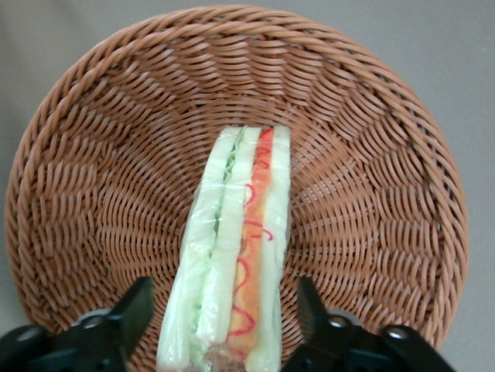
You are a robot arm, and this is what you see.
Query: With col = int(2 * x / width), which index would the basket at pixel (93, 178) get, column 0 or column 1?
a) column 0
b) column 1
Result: a)
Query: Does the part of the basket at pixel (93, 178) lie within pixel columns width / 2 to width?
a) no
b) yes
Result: a)
